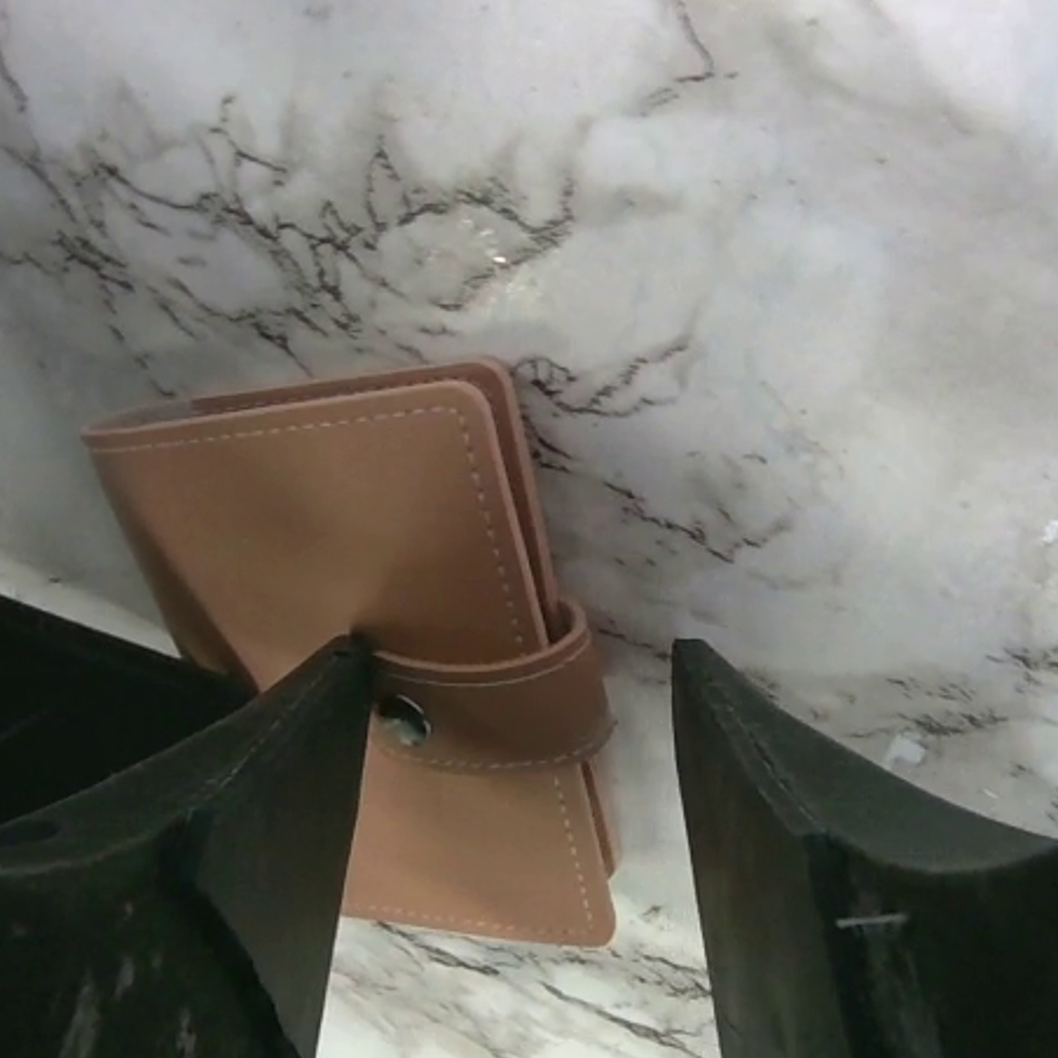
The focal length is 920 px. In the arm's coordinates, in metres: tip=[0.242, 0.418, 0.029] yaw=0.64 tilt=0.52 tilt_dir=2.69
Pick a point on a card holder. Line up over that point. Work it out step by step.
Card holder: at (303, 513)
Where the gripper would land: (526, 663)
Offset right in the picture ≈ -0.032 m
Offset up in the picture ≈ 0.027 m
Picture right, in the arm's axes = (cos(yaw), sin(yaw)) = (cos(0.64), sin(0.64)) = (0.802, 0.597)
Picture up, in the arm's axes = (-sin(yaw), cos(yaw)) = (-0.597, 0.802)
Move = offset right * picture right + offset up * picture up = -0.032 * (0.802, 0.597) + 0.027 * (-0.597, 0.802) = (-0.042, 0.003) m
Goal = tip + move = (0.242, 0.418) + (-0.042, 0.003) = (0.200, 0.421) m
Distance to move = sqrt((-0.042)^2 + 0.003^2) = 0.042 m
Lined up to begin with (within 0.02 m)? 0.042 >= 0.02, so no
